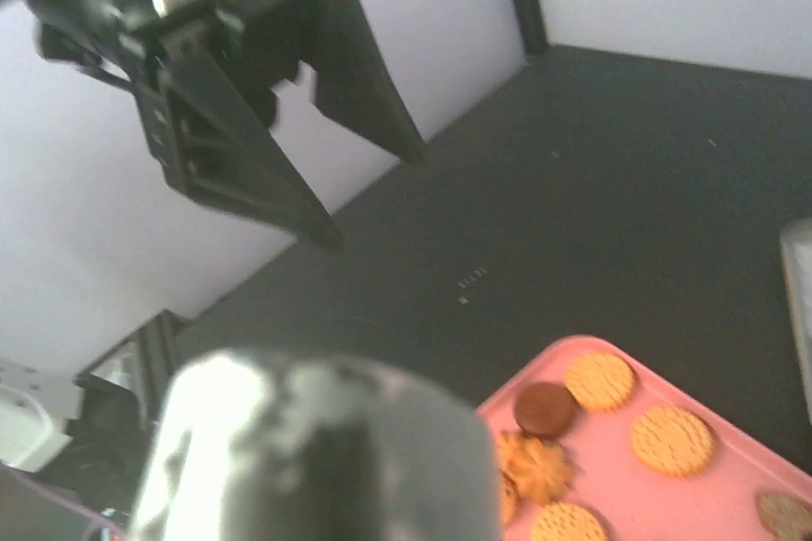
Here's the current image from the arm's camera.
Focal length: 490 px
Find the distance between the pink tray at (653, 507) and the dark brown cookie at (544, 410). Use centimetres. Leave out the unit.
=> 9
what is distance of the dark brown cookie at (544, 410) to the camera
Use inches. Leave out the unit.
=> 14
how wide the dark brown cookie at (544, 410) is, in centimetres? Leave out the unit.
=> 4
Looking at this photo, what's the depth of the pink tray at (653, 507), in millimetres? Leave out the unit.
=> 307
